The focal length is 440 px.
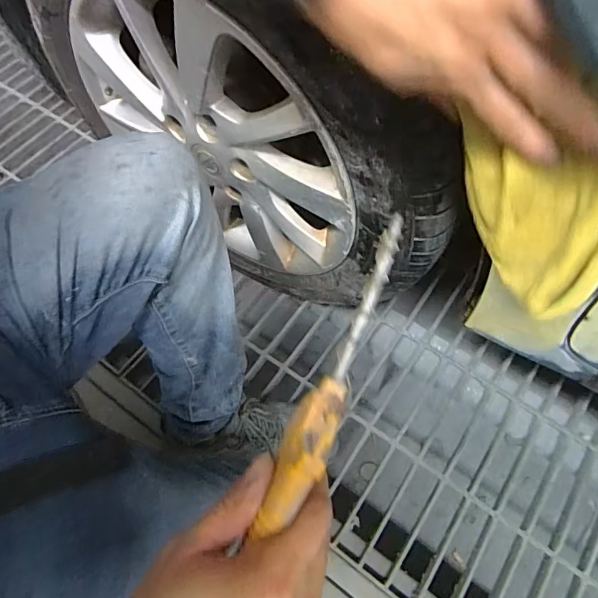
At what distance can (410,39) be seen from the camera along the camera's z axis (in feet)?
0.73

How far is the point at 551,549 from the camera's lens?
621mm

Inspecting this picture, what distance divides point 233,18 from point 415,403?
2.768 feet

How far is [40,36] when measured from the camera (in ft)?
1.88

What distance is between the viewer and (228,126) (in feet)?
1.67

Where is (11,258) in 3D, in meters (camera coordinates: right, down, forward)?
(-0.231, -0.033, 0.357)

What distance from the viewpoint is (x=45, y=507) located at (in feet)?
1.21

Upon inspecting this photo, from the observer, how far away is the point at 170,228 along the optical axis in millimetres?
379

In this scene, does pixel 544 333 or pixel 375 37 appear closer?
pixel 375 37

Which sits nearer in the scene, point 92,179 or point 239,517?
point 239,517

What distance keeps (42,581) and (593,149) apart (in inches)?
19.25

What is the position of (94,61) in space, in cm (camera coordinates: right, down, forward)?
(-25.4, -29.6, 55.3)

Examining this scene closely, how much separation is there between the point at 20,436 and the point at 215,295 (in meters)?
0.22

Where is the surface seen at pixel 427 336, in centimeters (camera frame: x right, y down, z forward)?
(22.9, 6.6, 79.1)

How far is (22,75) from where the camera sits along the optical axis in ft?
3.46

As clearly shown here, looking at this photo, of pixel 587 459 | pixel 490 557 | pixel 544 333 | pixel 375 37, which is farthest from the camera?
pixel 490 557

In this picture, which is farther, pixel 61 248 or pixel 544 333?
pixel 544 333

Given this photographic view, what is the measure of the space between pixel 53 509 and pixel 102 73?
0.51m

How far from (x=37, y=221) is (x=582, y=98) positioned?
377mm

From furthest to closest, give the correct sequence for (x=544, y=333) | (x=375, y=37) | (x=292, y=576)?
(x=544, y=333), (x=375, y=37), (x=292, y=576)

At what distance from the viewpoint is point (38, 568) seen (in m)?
0.35

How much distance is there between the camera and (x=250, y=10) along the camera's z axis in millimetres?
355

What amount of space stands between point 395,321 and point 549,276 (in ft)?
1.67
